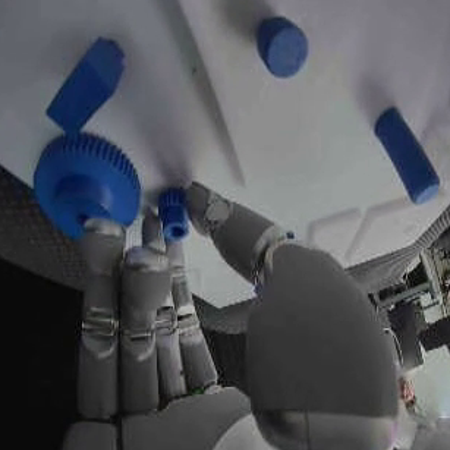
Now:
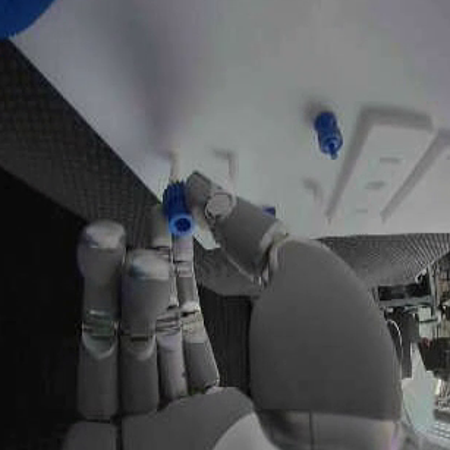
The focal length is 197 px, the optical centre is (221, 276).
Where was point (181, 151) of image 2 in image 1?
[200, 266]
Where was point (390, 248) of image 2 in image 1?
[365, 269]
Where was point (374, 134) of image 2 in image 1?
[319, 234]
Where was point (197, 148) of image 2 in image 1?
[210, 263]
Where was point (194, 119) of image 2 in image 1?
[208, 253]
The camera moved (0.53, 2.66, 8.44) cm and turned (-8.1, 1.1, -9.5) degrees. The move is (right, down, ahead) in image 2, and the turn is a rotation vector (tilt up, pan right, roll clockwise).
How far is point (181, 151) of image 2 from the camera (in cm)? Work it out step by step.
Match in image 1: (200, 266)
Lens distortion: too large to triangulate
Depth ≈ 12.4 cm
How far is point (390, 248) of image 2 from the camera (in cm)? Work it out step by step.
Match in image 1: (365, 269)
Lens distortion: too large to triangulate
Depth ≈ 25.7 cm
